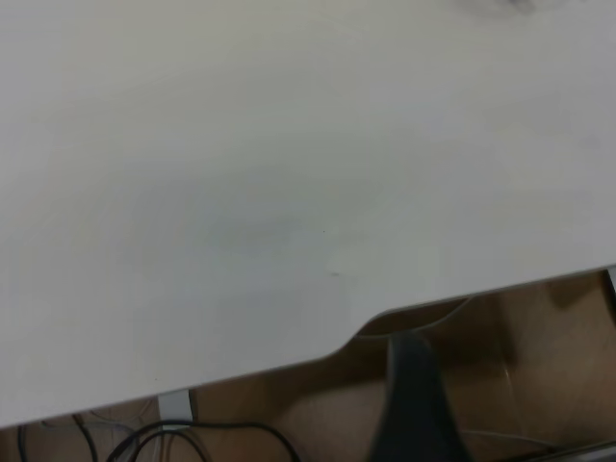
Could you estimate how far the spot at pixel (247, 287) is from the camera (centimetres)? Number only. 47.1
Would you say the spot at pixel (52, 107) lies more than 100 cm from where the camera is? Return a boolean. False
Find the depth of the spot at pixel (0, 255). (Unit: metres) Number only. 0.477
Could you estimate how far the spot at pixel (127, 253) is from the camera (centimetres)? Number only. 47.9
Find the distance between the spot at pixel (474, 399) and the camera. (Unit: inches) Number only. 51.7
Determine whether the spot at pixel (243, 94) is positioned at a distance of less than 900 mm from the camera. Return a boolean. True
